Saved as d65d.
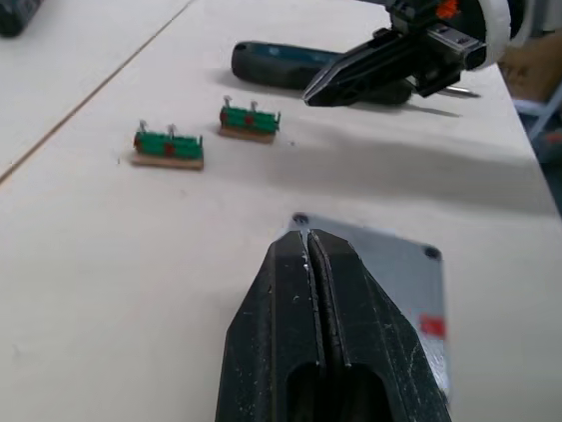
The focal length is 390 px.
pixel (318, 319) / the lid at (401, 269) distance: 12.6 centimetres.
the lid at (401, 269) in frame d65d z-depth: 18.1 centimetres.
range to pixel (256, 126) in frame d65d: 31.2 centimetres.
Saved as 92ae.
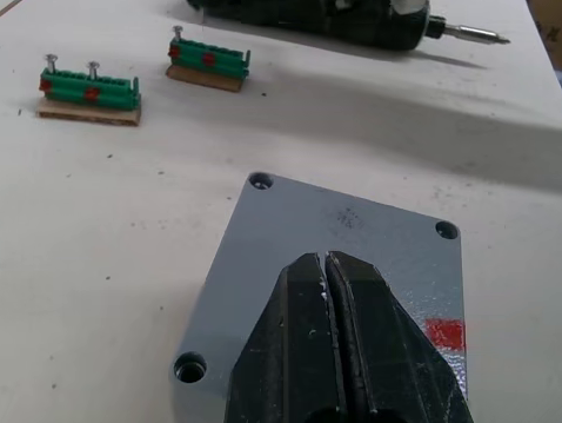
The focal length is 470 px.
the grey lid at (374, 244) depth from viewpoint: 13.8 centimetres.
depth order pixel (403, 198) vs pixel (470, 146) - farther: Pixel (470, 146).
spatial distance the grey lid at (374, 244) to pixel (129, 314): 9.6 centimetres.
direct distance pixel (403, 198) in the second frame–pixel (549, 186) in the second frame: 9.8 centimetres.
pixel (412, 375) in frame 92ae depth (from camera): 6.1 centimetres.
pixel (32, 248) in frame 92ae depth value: 18.6 centimetres.
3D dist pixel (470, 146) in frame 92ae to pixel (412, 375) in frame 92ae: 24.9 centimetres.
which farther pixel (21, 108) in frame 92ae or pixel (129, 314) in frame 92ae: Pixel (21, 108) in frame 92ae.
